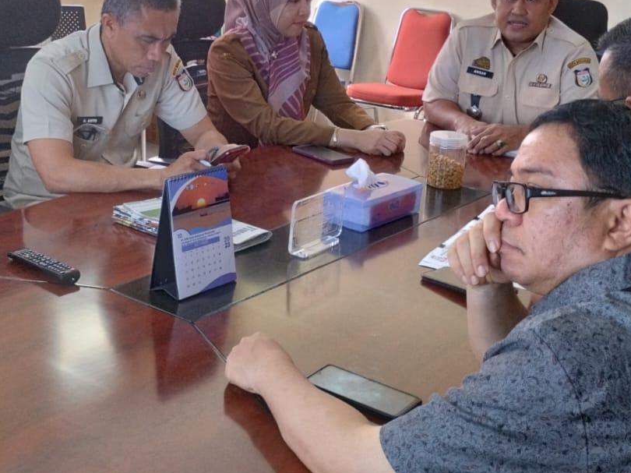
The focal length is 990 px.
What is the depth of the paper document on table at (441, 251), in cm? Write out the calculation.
Edges: (419, 265), (494, 207)
True span across the line of sight ≈ 19.4 cm
Apparent span = √((494 - 419)² + (265 - 207)²) = 95 px
Distance = focal length × true span / apparent span = 990 × 19.4 / 95 = 202.2 cm
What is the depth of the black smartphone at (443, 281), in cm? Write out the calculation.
Edges: (422, 274), (465, 288)
True span across the line of sight ≈ 8.8 cm
Apparent span = √((465 - 422)² + (288 - 274)²) = 45 px
Distance = focal length × true span / apparent span = 990 × 8.8 / 45 = 193.6 cm
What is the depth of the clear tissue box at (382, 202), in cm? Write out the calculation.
Edges: (342, 212), (423, 185)
True span across the line of sight ≈ 19.3 cm
Apparent span = √((423 - 342)² + (212 - 185)²) = 85 px
Distance = focal length × true span / apparent span = 990 × 19.3 / 85 = 224.8 cm
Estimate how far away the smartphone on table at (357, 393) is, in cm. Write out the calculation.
Edges: (311, 374), (408, 412)
True span across the line of sight ≈ 14.9 cm
Apparent span = √((408 - 311)² + (412 - 374)²) = 104 px
Distance = focal length × true span / apparent span = 990 × 14.9 / 104 = 141.8 cm
